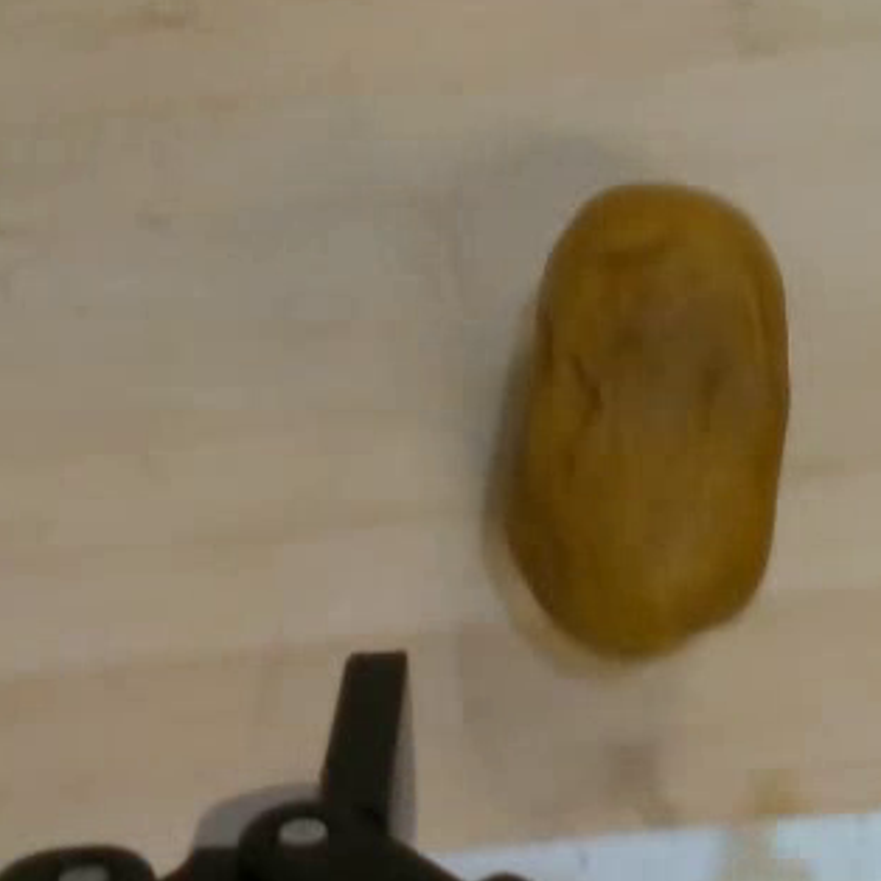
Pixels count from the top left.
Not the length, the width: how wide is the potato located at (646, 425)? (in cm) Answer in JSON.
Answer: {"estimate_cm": 5.1}
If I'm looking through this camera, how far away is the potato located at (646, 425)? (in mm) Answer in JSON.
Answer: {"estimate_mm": 313}
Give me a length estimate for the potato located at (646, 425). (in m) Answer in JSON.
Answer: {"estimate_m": 0.092}
